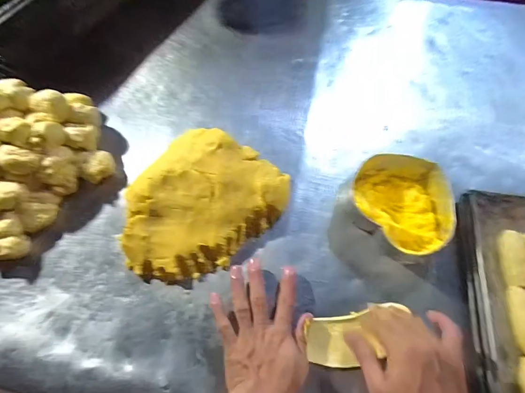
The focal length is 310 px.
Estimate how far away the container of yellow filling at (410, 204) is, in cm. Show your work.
Endpoints: (352, 200), (454, 201)
True size ≈ 15.7 cm
Size in pixels = sqrt((454 - 352)^2 + (201 - 200)^2) = 102 px
Distance from the camera = focal length * true size / size in pixels = 310 * 15.7 / 102 = 47.7 cm
